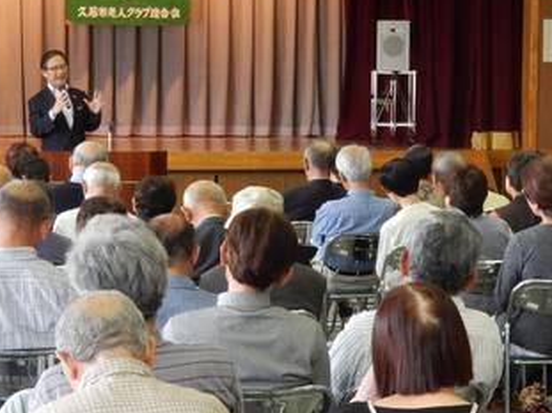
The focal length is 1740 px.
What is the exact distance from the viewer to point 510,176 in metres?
9.24

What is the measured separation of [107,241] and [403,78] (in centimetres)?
1232

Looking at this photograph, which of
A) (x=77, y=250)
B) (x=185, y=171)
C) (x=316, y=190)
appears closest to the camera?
(x=77, y=250)

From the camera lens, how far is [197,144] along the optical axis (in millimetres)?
15447

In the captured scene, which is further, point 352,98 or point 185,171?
point 352,98

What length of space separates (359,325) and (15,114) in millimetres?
11873

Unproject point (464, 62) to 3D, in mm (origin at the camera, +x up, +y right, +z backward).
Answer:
(1328, 1738, -16195)

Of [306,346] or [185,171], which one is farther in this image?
[185,171]

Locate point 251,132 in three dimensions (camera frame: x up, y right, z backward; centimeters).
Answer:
(72, -24, -1690)

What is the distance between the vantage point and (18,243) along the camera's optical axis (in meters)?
5.63

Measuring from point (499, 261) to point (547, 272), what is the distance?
63 cm

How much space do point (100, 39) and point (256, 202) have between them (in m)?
9.83

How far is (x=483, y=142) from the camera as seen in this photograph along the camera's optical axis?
1564cm

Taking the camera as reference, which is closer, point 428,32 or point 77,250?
point 77,250

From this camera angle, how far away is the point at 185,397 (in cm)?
351

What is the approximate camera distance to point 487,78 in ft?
52.2

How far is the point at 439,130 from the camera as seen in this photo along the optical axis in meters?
16.1

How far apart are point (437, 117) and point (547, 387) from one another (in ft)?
30.3

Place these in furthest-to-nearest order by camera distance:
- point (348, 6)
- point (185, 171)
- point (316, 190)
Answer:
point (348, 6) → point (185, 171) → point (316, 190)

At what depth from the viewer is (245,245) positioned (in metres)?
4.83

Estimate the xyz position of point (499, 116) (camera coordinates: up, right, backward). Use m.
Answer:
(0.82, 2.02, -15.83)

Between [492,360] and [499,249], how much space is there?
2663 millimetres

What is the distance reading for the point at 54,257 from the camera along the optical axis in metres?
7.08
